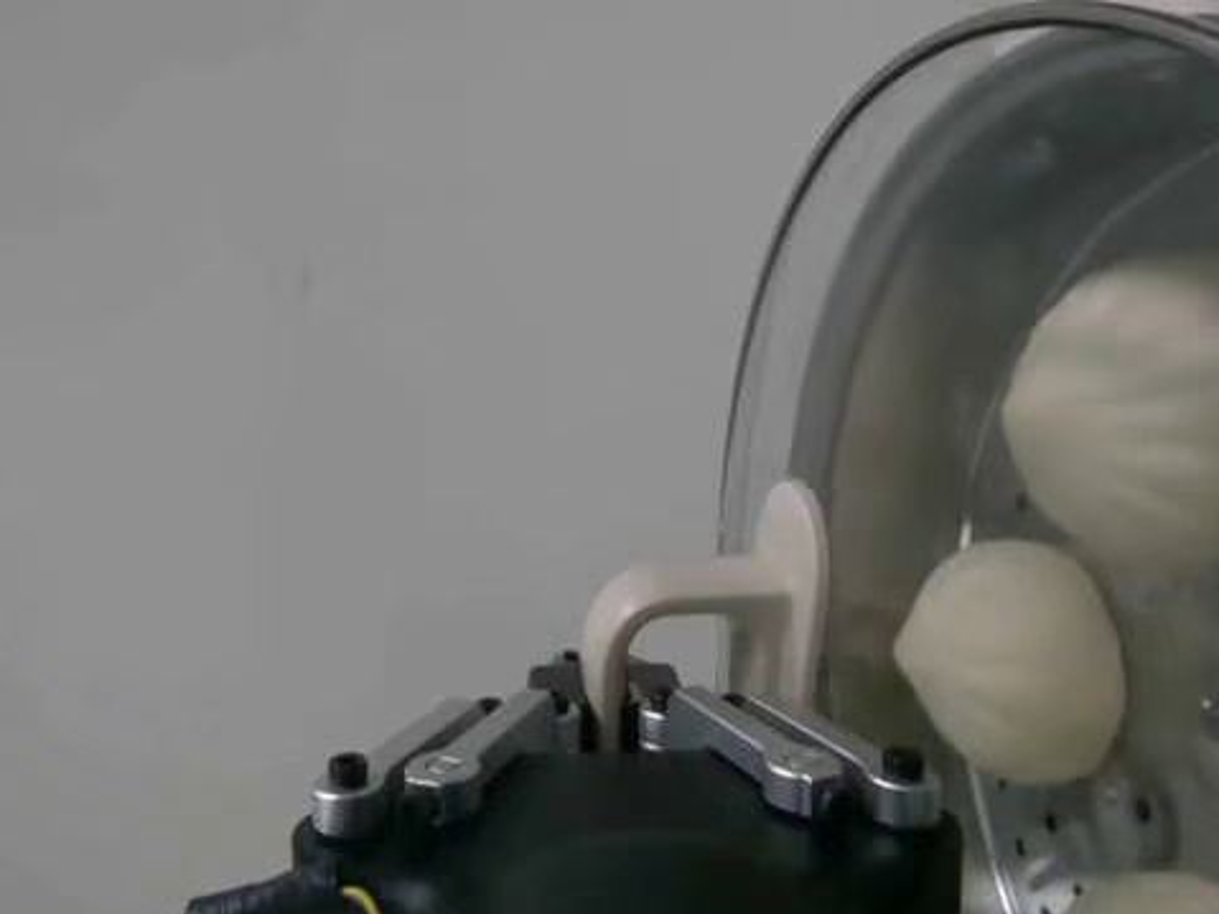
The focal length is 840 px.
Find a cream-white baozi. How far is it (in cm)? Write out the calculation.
Location: (1009, 640)
Endpoints: (932, 716), (1108, 614)
Span in pixels = √((1108 − 932)² + (716 − 614)²) = 203 px
True span ≈ 6.0 cm
Depth = focal length × true span / span in pixels = 840 × 6.0 / 203 = 24.8 cm
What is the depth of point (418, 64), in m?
0.465
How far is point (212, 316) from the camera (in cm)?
48.5
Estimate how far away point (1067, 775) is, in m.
0.251
